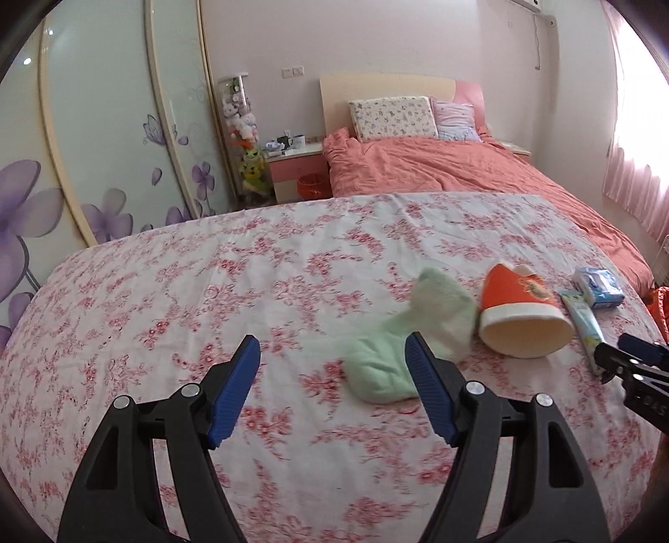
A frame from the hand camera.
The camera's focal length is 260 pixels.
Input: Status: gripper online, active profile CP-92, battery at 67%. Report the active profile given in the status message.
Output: The active profile is CP-92.
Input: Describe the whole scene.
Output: A surface covered in white fabric with a red floral print fills the foreground, holding a pale green cloth, a tipped paper cup, a tube and a small blue-and-white packet. Behind it is a bed with coral bedding and two pillows, beside a nightstand and a tall clear case of plush toys. Glossy wardrobe doors with purple flowers stand on the left, and a bright window with pink curtains is on the right.
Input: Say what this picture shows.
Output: A bedroom is seen past black gripper jaws with blue pads, with a few small items lying on a floral-covered surface in front of a bed.
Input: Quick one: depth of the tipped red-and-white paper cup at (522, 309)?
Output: 14.6cm
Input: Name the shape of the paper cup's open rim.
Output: Round
